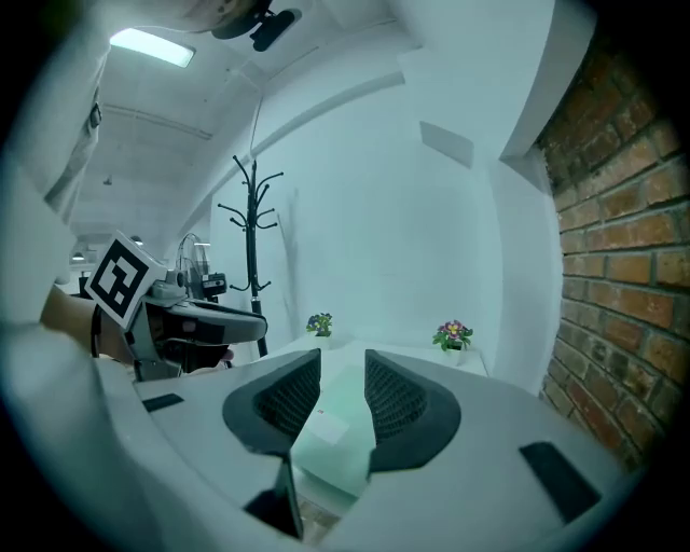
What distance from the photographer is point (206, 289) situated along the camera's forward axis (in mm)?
994

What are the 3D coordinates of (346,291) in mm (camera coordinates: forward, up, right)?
(772, -96, 13)

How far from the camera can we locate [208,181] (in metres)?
1.65

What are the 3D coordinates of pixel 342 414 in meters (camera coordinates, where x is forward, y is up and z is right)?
(0.280, -0.304, -0.003)

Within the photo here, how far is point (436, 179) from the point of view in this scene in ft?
1.82

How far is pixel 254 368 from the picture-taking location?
0.07m

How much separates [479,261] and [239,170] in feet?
6.36

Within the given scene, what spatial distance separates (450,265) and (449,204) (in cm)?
23.9

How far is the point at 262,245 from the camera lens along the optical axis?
1.07m

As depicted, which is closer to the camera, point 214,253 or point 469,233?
point 469,233

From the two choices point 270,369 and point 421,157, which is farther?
point 421,157

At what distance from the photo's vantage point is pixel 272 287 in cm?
103.6

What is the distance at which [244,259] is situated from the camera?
3.916 feet

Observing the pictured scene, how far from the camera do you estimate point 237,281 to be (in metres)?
1.27

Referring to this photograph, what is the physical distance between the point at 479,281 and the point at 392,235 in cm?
38.2

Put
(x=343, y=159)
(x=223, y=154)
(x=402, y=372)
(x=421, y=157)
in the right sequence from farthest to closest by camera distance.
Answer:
1. (x=223, y=154)
2. (x=343, y=159)
3. (x=421, y=157)
4. (x=402, y=372)

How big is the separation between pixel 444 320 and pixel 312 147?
3.813 feet
